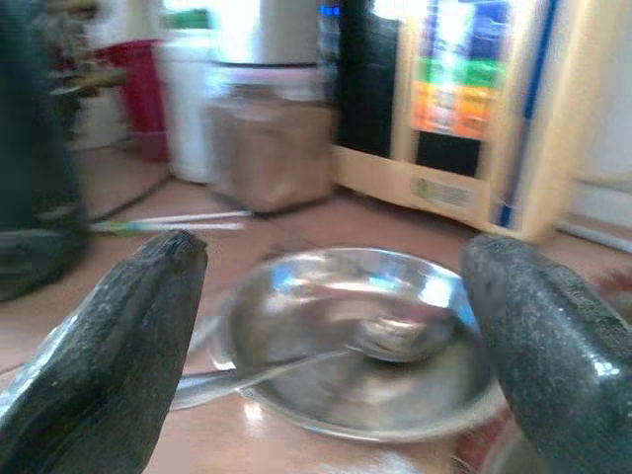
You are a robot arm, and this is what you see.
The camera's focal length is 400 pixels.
1. For this photo, is the spot at pixel [221, 453] or the spot at pixel [408, 332] closer to the camera?
The spot at pixel [221, 453].
2. The spot at pixel [344, 281] vs the spoon at [404, 341]: is the first one nearer the camera?
No.
3. Depth order question: does the spot at pixel [182, 142] come after the spot at pixel [243, 139] going away from the camera?
Yes.
4. How far back from the spot at pixel [294, 448] is the spot at pixel [372, 53] along the optical axis?
Around 0.194 meters.
5. Based on this photo, what's the distance between the spot at pixel [243, 139] and the spoon at [404, 341]?
Around 0.249 meters.
6. How much is the distance from the spot at pixel [408, 332] to the spot at pixel [221, 453]?
Around 0.119 meters.
